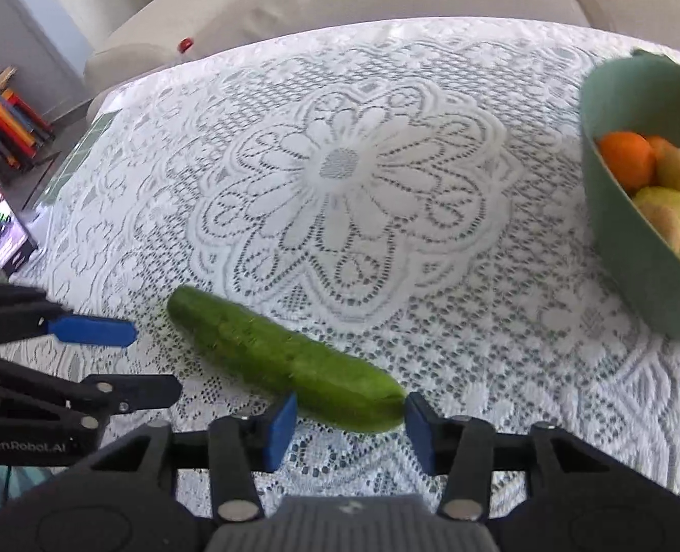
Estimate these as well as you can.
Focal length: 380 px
Which is at less depth: the green cucumber at pixel column 285, row 358 or the beige sofa at pixel column 357, row 2? Reply in plain English.
=> The nearer one is the green cucumber.
I'd like the distance from the camera to the spot at column 494, row 368. Reply in plain English.
=> Depth: 7.2 inches.
Give the depth of the spot at column 36, row 364 relative to the camera. Reply in plain English.
=> Estimated at 11.6 inches.
What's the distance to the spot at column 189, row 186 from the camera position? Reply in plain English.
=> Roughly 13.3 inches.
Tell me if the spot at column 207, row 334 is farther away than the spot at column 505, row 154. Return a boolean.
=> false
